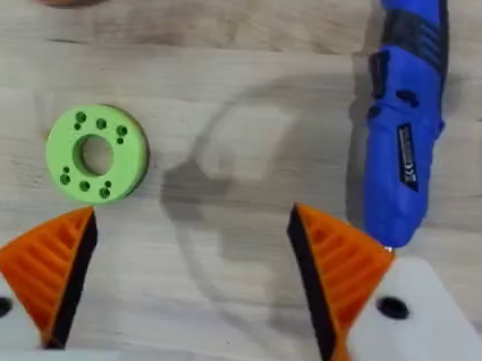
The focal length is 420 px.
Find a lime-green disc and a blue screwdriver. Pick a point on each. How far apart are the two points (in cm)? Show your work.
Lime-green disc: at (96, 153), depth ≈ 38.2 cm
Blue screwdriver: at (405, 114), depth ≈ 30.3 cm
Gap across the image ≈ 24.2 cm
Depth gap = 38.2 − 30.3 = 7.9 cm
Total distance = √(gap across the image² + depth gap²) = √(24.2² + 7.9²) = 25.5 cm
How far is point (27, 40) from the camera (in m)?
0.377
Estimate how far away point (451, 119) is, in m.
0.336
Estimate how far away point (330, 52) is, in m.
0.341
